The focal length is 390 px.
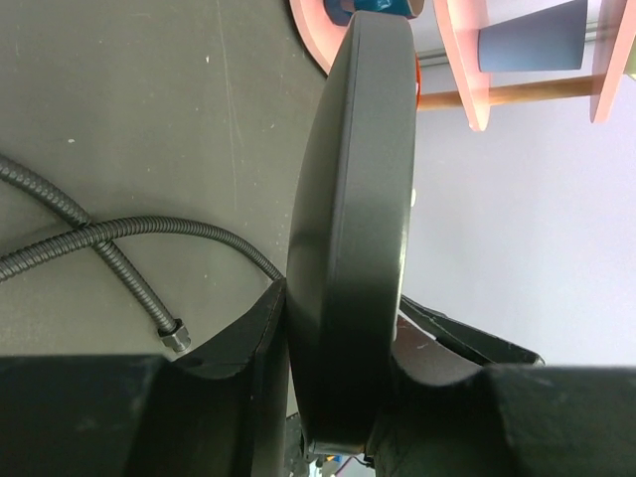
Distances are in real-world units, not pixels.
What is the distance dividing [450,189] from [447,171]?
42 millimetres

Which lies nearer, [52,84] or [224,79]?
[52,84]

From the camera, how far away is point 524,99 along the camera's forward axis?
65.2cm

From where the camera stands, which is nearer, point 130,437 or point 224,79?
point 130,437

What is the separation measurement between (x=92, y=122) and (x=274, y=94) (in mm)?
232

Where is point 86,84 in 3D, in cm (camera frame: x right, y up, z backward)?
(-16.9, 11.0, -27.4)

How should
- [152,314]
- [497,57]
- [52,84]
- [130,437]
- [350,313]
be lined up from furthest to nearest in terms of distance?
[497,57] > [152,314] > [52,84] > [350,313] > [130,437]

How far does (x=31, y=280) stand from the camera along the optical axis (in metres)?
0.251

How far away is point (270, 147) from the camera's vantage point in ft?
1.523

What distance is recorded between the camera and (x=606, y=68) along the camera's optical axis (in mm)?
466

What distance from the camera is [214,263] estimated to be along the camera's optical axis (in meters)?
0.394

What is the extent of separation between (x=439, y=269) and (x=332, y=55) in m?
0.526

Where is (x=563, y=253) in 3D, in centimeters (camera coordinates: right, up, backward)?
(47.1, -2.9, -75.2)

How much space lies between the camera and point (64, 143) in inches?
10.37

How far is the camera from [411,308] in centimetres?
30.2

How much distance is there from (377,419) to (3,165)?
25.7 centimetres

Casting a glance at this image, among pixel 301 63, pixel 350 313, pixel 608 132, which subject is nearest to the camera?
pixel 350 313

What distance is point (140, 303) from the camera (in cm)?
32.1

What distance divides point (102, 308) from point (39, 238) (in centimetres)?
7.0

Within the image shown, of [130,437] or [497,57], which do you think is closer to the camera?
[130,437]

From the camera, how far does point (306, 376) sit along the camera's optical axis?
0.299ft

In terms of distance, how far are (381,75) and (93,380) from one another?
0.079 m

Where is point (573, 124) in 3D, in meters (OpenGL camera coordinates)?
(0.499, 0.228, -0.763)
